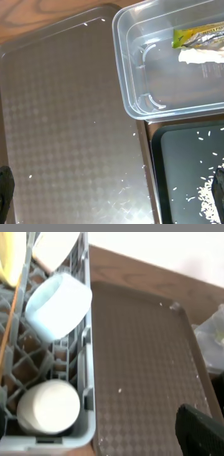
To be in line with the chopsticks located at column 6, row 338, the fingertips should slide 128 millimetres left.
